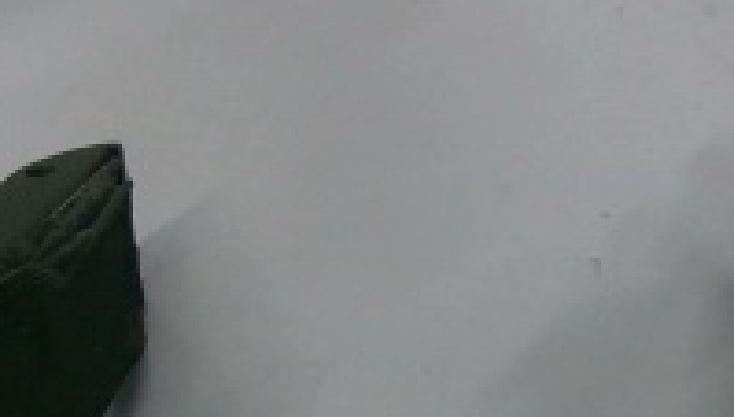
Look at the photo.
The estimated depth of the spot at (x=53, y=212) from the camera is 3.0 in.
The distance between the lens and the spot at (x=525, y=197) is 4.3 in.
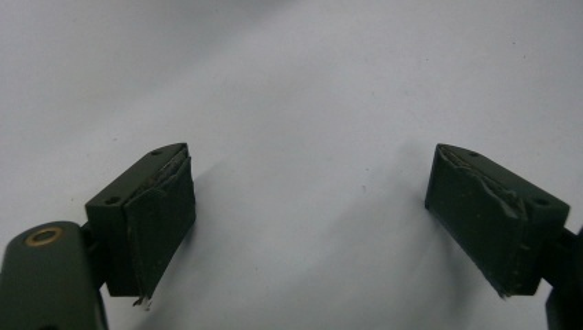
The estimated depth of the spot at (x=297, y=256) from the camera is 3.7 in.
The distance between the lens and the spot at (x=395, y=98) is 4.8 in.
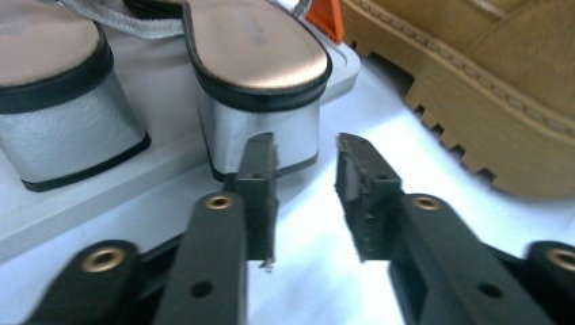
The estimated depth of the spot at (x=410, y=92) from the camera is 7.5 in.
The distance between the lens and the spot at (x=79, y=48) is 3.9 in.
